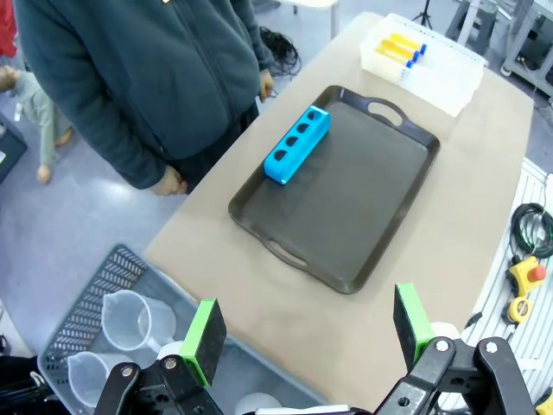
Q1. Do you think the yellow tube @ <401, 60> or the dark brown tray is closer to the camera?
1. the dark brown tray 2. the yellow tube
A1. 1

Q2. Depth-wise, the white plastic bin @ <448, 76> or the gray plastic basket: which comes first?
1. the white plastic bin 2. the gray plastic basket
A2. 2

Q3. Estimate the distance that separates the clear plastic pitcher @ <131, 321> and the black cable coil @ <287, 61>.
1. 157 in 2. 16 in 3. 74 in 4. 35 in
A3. 3

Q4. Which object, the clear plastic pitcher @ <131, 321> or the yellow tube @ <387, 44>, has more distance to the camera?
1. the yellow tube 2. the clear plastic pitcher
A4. 1

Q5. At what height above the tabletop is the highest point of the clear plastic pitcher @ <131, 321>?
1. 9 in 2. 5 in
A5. 2

